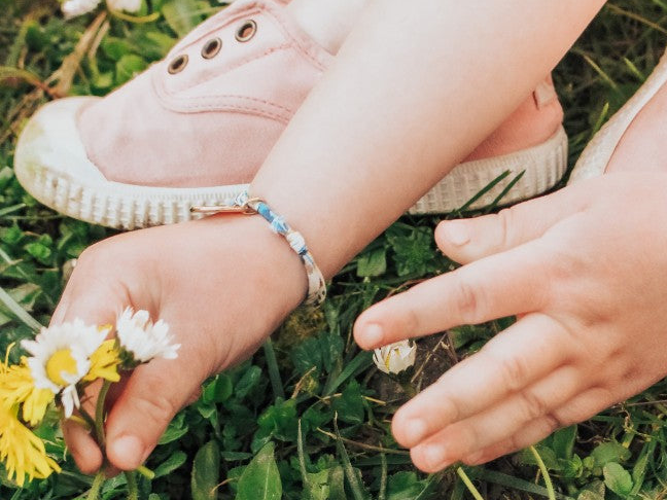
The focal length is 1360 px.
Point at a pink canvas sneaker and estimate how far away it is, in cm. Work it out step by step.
Location: (233, 126)
Edges: (23, 134), (558, 117)
Apparent size = √((558 − 23)² + (134 − 117)²) = 535 px
Physical size ≈ 16.2 cm
Depth = focal length × physical size / apparent size = 1360 × 16.2 / 535 = 41.2 cm
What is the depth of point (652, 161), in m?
0.399
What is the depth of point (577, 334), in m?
0.345
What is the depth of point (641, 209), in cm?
34.7
